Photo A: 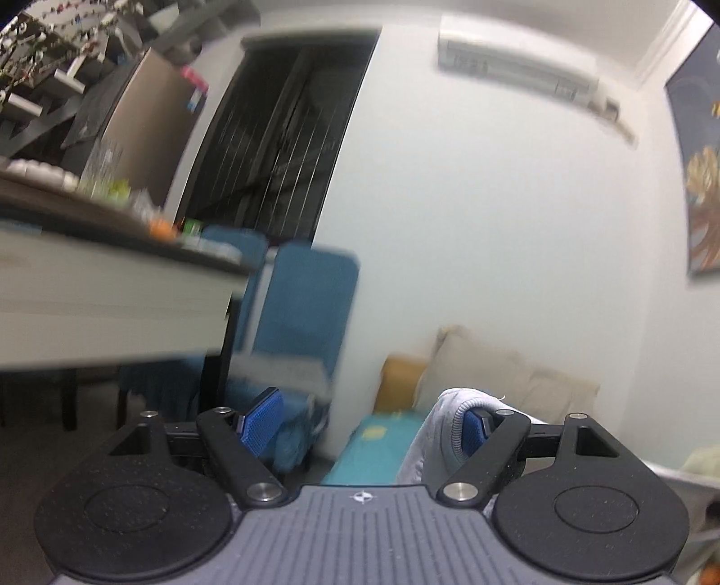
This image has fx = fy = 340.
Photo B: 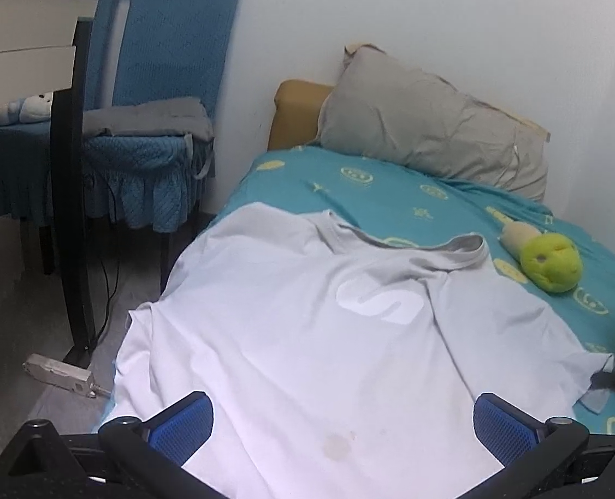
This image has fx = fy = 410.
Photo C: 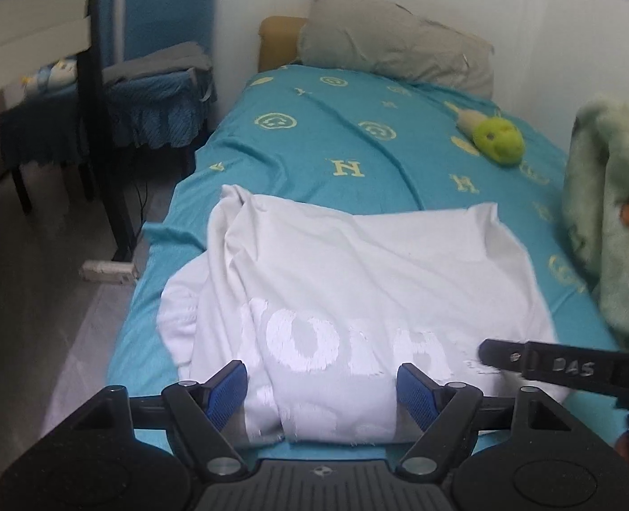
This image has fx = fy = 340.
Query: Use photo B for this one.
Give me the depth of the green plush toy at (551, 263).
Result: That's 625 millimeters.
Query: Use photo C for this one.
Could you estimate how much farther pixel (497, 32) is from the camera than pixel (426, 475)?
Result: Pixel (497, 32) is 952 millimeters farther back.
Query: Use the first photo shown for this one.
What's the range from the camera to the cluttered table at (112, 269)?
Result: It's about 367 millimeters away.
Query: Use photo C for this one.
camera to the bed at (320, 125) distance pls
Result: Depth: 576 millimeters.
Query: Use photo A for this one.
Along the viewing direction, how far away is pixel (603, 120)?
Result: 1176 millimeters from the camera.
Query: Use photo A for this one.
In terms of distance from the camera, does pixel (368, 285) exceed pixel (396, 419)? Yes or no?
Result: Yes.
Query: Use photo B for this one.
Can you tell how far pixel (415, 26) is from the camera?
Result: The depth is 1117 millimeters.
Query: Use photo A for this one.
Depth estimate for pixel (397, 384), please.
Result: Around 1177 millimeters.
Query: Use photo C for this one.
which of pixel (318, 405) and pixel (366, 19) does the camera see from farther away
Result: I think pixel (366, 19).
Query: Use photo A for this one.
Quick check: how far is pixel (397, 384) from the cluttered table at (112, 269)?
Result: roughly 986 millimeters
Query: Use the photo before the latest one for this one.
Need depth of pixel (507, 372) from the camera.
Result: Maybe 351 millimeters.
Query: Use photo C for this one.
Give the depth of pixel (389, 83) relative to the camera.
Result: Close to 943 millimeters.
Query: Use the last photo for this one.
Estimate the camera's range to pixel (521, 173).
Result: I'd estimate 636 millimeters.
